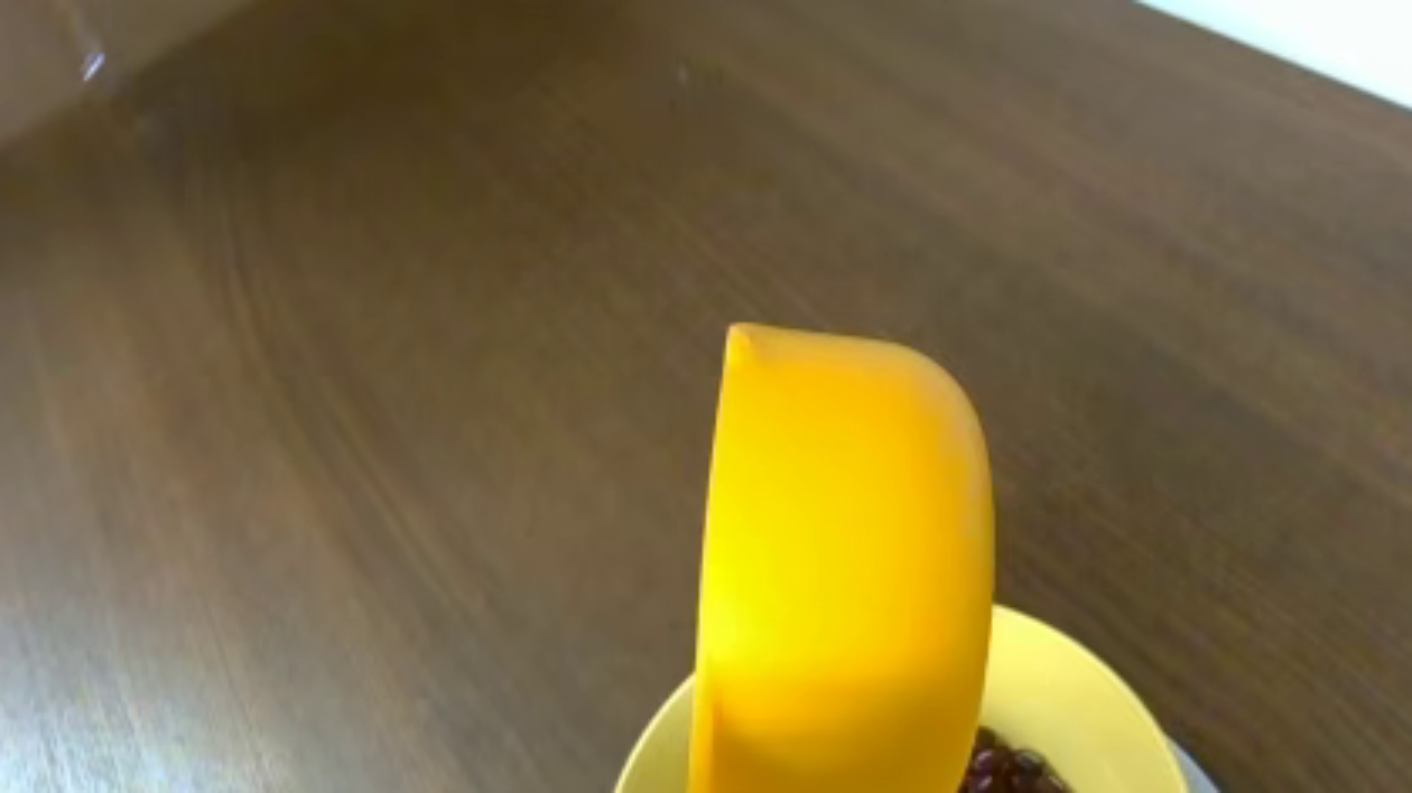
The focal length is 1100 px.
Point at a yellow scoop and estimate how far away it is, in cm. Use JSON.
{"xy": [845, 556], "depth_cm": 9.7}
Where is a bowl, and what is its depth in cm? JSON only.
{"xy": [1064, 707], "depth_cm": 24.0}
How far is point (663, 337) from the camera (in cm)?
45.0
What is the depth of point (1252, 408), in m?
0.354
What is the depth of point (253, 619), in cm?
42.0
